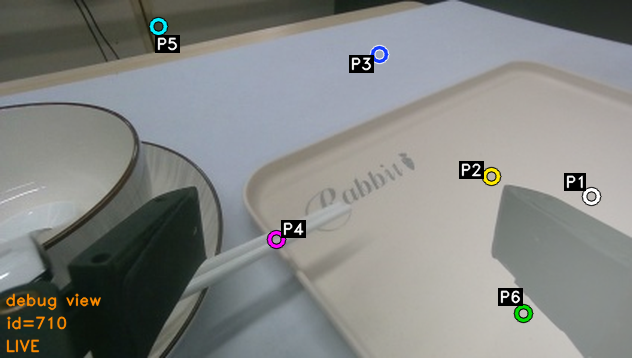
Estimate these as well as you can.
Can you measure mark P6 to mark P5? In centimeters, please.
155.6

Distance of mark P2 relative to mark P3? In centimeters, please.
24.0

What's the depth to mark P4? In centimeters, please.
15.2

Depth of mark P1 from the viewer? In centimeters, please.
22.8

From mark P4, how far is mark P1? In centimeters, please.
22.7

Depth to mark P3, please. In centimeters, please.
41.3

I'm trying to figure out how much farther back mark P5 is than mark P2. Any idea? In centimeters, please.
108.8

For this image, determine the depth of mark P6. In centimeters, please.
16.3

